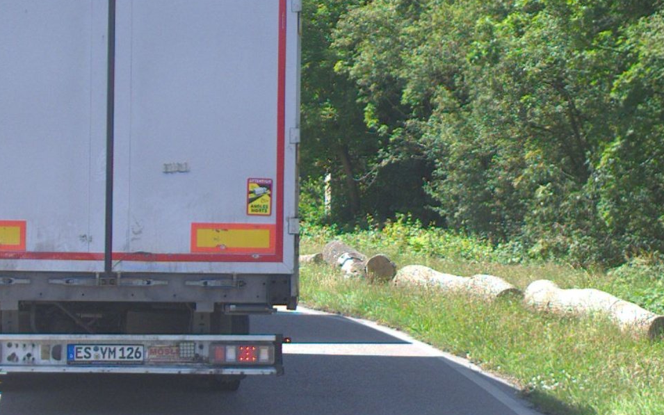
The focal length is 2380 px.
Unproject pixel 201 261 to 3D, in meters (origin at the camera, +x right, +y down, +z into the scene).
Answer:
(-0.85, 0.35, 15.38)

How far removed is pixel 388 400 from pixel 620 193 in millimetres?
22955

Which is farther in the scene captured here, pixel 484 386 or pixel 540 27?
pixel 540 27

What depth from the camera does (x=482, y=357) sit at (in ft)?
74.5

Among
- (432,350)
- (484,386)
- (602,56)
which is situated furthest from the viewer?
(602,56)

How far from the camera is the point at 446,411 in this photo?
17355 mm

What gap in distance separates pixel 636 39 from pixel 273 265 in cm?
2515

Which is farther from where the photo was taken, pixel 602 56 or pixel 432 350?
pixel 602 56

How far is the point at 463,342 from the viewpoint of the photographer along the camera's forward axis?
2407 cm

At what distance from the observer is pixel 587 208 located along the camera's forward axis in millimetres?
40493

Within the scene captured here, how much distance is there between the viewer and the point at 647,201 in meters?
42.3

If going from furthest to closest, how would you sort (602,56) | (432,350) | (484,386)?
(602,56), (432,350), (484,386)

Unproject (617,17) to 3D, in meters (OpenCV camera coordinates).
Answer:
(4.62, -3.07, 38.83)

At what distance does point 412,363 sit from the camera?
22.0m

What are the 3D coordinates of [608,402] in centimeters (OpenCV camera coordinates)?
(191, 134, 1656)

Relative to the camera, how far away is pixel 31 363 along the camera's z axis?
15.6 meters

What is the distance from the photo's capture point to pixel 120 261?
50.3 ft

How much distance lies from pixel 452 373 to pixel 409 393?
2.34 metres

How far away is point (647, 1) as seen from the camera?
135ft

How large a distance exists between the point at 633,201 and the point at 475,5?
8.62m

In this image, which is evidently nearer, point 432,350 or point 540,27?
point 432,350

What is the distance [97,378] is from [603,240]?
2873cm

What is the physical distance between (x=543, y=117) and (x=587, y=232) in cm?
236
